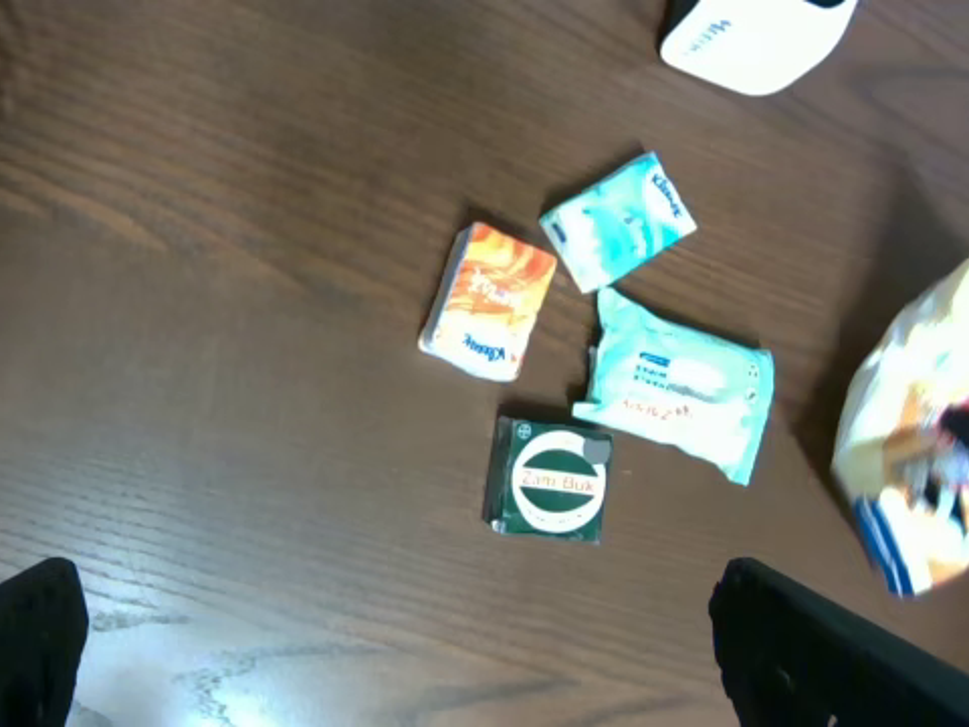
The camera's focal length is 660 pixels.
Compared with the fingertips, the green box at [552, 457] sits off to the side by 3 inches to the right.
Measured from the camera, the teal wipes pouch at [681, 384] is 15 inches away.
From the fingertips, the distance to the orange packet comes to 11 inches.
Along the tool axis, the small teal pack at [622, 221] sits beyond the tool tip by 12 inches.
Compared with the fingertips, the teal wipes pouch at [681, 384] sits off to the side by 6 inches to the right.
Along where the gripper points, the separation between its tips and the green box is 9 inches.
Lining my fingers up with the small teal pack at [622, 221] takes a sideways move of 5 inches to the right.
